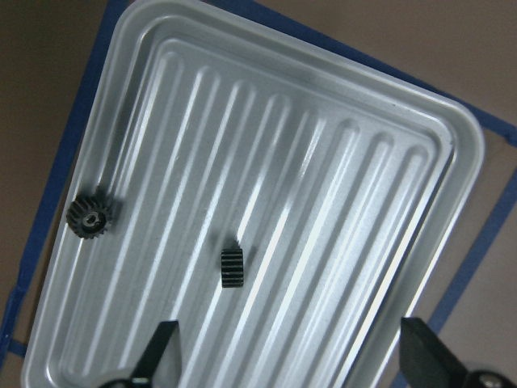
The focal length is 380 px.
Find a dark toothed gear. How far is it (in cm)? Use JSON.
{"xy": [90, 217], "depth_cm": 20.4}
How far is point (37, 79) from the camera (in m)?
0.205
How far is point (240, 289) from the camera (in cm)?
22.3
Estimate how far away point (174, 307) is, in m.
0.226
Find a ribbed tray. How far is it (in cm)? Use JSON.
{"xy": [460, 137], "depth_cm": 20.3}
